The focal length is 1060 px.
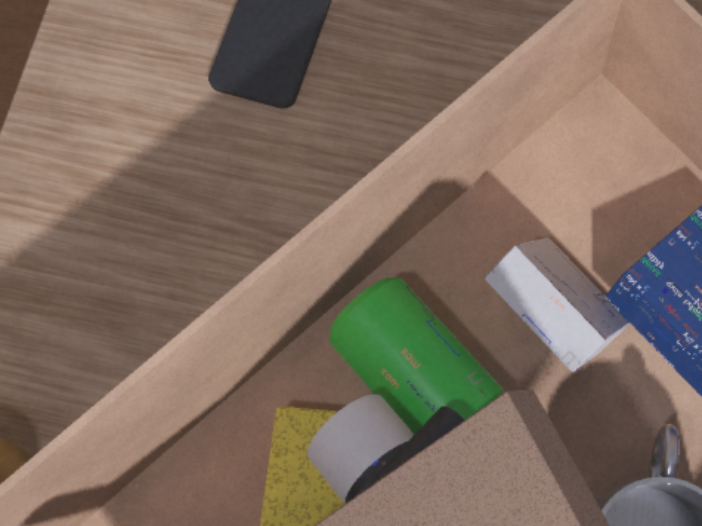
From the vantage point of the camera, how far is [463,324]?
0.762m

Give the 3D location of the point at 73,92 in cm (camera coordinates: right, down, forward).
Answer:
(-21.4, -13.3, 84.5)

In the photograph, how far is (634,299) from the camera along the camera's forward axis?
0.699 m

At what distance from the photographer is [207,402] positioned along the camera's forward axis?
742 mm

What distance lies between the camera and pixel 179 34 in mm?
847

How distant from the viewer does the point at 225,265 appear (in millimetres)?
796

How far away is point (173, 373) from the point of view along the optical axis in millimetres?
640

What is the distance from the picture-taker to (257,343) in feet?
2.347

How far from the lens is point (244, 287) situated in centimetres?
61.3

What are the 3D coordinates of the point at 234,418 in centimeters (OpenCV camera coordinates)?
(-8.2, 11.0, 76.5)

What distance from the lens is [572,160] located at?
30.79 inches
